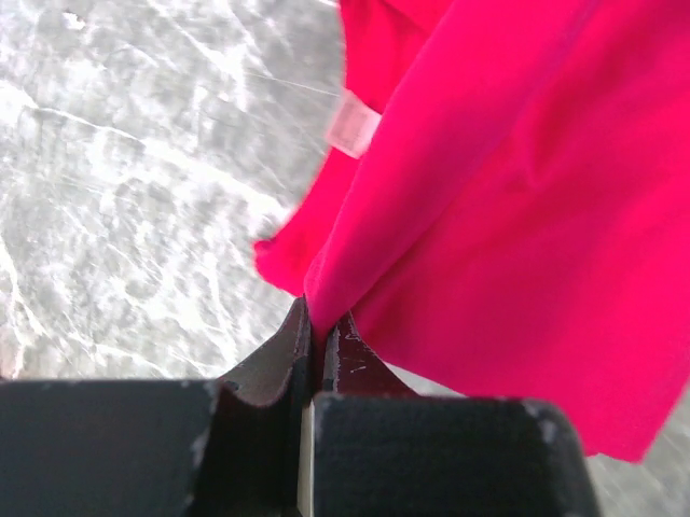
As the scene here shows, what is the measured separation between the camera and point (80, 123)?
0.839 feet

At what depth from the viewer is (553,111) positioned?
176 mm

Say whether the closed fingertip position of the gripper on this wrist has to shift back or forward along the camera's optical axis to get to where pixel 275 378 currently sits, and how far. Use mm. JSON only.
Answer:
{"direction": "back", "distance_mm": 68}

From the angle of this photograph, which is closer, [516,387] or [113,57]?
[516,387]

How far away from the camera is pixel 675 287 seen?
0.583 feet

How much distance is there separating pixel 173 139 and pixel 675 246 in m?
0.257

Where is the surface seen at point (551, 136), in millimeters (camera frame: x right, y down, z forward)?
(89, -54, 179)

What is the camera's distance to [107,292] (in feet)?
0.850

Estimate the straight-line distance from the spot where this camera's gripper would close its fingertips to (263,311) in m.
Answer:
0.099

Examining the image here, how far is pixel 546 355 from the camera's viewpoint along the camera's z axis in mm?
193

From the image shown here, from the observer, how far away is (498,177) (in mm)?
186

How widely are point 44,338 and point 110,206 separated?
10.0 centimetres

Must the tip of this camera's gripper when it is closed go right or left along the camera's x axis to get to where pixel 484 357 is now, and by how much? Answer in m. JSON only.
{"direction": "right", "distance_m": 0.073}

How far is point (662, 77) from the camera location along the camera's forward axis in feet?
0.553

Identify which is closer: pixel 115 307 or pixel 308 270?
pixel 308 270

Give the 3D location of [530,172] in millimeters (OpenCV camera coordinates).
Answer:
(82, -39, 184)

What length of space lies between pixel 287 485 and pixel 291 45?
8.77 inches

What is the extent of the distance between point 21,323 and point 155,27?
0.207 meters

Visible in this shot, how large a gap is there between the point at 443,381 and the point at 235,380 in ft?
0.483

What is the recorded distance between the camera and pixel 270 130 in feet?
0.764

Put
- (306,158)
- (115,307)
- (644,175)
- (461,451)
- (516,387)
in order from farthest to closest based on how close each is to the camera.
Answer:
(115,307) → (306,158) → (516,387) → (644,175) → (461,451)

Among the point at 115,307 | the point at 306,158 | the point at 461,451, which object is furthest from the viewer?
the point at 115,307

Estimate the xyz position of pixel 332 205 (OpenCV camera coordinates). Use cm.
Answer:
(-0.6, -2.9, 22.2)

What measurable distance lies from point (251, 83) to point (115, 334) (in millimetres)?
172

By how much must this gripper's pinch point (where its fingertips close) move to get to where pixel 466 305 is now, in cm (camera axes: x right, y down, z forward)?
(6.3, 0.3, 4.7)

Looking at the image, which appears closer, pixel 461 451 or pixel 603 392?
pixel 461 451

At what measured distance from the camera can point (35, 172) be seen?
26.4 centimetres
